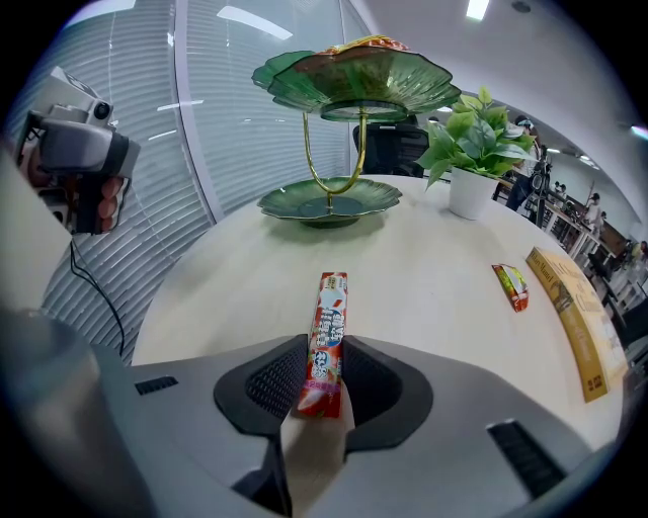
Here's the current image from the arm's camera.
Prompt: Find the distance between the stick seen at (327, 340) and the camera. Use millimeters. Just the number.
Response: 109

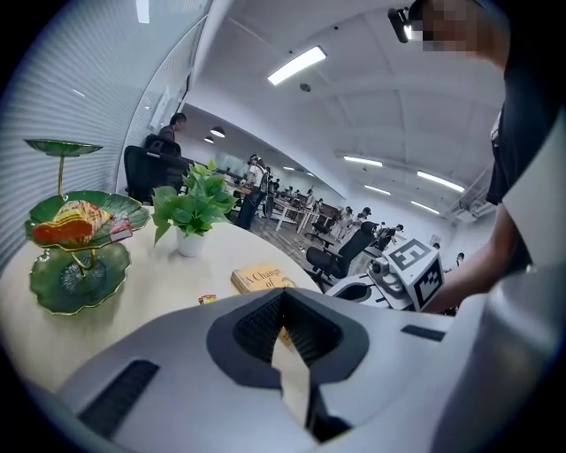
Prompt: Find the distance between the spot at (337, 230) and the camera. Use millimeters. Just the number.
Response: 4683

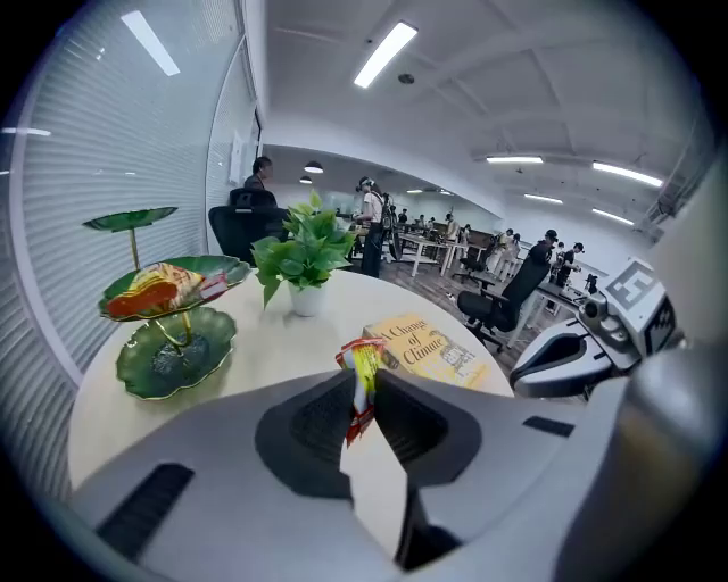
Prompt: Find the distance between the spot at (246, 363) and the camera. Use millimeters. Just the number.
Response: 268

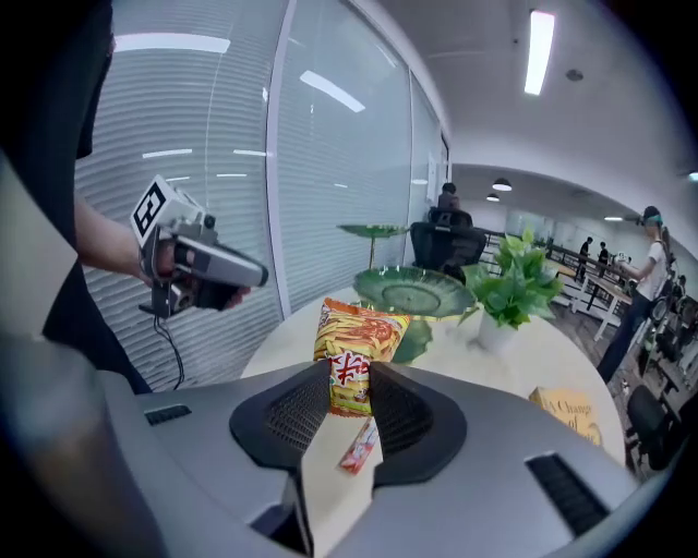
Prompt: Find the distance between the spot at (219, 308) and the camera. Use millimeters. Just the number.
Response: 194

